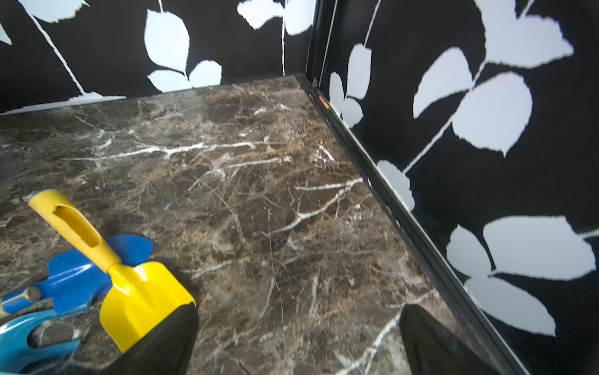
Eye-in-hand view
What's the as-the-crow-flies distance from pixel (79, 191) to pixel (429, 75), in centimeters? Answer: ~51 cm
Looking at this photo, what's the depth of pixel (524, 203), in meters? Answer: ~0.24 m
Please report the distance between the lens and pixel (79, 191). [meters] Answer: ~0.29 m
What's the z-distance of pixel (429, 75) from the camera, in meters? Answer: ~0.30 m
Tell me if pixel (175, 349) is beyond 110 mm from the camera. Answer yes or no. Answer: no
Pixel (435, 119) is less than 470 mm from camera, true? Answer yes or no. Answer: yes
